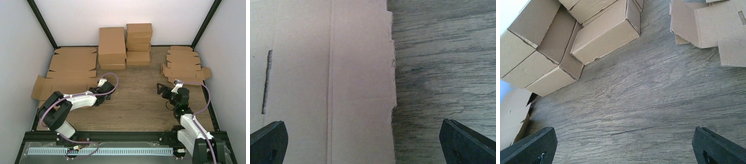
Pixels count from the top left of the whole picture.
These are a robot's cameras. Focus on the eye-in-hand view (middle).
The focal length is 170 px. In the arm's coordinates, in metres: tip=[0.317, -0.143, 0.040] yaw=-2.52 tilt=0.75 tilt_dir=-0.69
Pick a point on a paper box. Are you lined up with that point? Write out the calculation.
Paper box: pixel (308, 71)
Going straight down, the gripper lands at: (373, 127)
Error right in the picture ≈ -0.055 m
Error up in the picture ≈ 0.045 m
Picture right, in the arm's axes = (cos(yaw), sin(yaw)) = (cos(-2.52), sin(-2.52)) = (-0.813, -0.582)
Picture up, in the arm's axes = (-sin(yaw), cos(yaw)) = (0.582, -0.813)
Move = error right * picture right + error up * picture up = -0.055 * (-0.813, -0.582) + 0.045 * (0.582, -0.813) = (0.071, -0.005) m
Goal = tip + move = (0.317, -0.143) + (0.071, -0.005) = (0.388, -0.148) m
Distance to move = sqrt(0.071^2 + (-0.005)^2) = 0.071 m
Lined up (within 0.02 m)? 0.071 >= 0.02, so no
